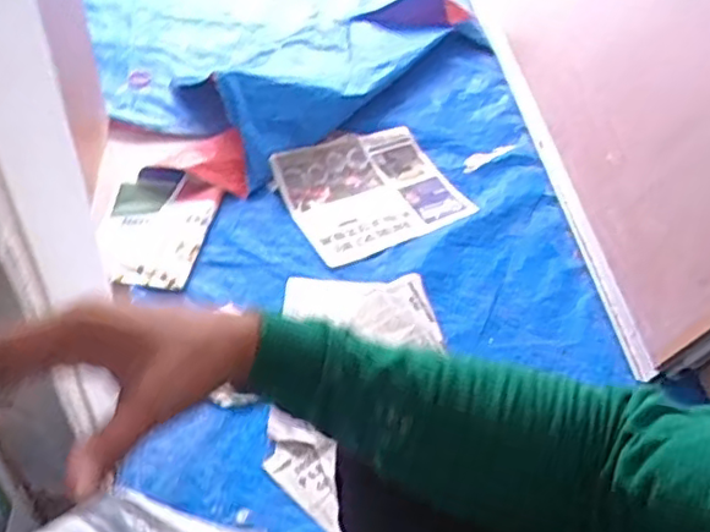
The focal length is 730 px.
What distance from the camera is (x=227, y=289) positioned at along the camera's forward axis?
1203 mm

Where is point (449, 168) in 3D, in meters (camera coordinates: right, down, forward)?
(0.186, -0.192, 1.445)

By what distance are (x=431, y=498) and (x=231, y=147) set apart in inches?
40.71

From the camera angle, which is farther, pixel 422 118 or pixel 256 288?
pixel 422 118

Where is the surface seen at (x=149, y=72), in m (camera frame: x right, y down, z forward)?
(-0.454, -0.428, 1.603)

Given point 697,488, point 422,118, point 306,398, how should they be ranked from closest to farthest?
point 697,488, point 306,398, point 422,118

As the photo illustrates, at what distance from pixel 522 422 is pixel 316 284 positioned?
2.631ft

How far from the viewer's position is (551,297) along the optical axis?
123.4cm

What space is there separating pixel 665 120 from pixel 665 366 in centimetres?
44.3

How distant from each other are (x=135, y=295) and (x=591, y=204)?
0.795m

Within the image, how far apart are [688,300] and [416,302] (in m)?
0.411

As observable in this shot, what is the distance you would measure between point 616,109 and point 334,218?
0.517 metres

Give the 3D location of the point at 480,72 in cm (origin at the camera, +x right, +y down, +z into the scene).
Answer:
(28.0, -43.3, 165.2)

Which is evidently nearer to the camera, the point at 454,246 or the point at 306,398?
the point at 306,398

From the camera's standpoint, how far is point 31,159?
0.800m

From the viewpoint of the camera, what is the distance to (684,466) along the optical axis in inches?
14.68

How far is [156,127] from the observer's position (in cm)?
149.9

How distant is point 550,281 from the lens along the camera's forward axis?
1264mm

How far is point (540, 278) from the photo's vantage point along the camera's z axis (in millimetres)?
1265

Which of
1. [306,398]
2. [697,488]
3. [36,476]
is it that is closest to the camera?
[697,488]

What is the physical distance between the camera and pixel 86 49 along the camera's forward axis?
1320 millimetres

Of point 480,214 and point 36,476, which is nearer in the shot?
point 36,476

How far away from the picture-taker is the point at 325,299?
1.210m
